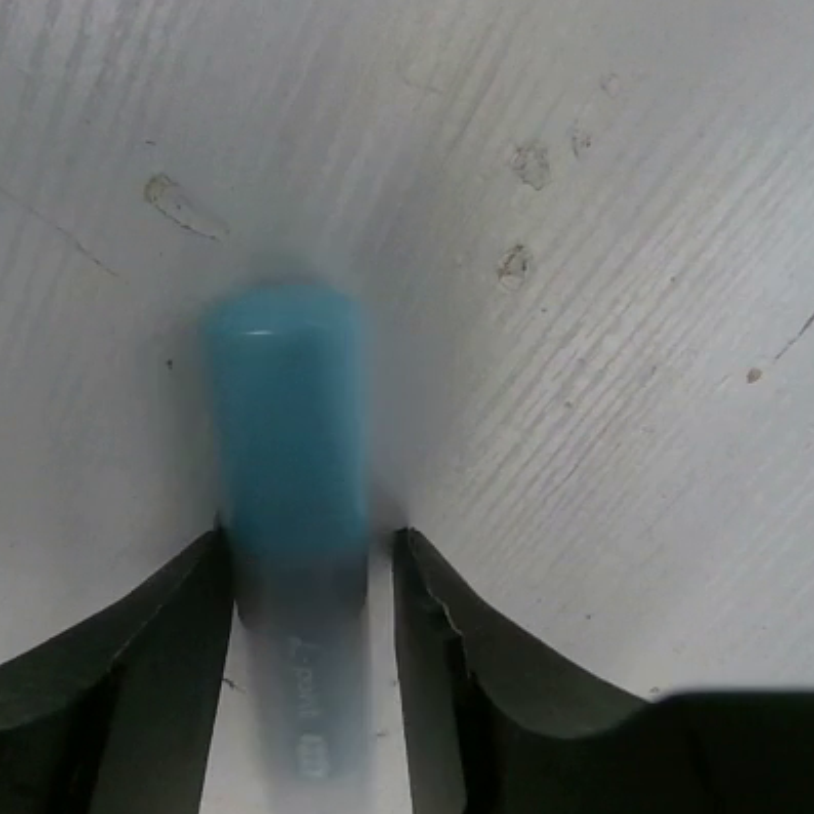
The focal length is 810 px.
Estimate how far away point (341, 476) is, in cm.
13.4
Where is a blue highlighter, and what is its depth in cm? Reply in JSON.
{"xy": [283, 345], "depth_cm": 12.2}
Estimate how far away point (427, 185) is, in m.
0.119
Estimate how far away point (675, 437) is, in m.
0.141
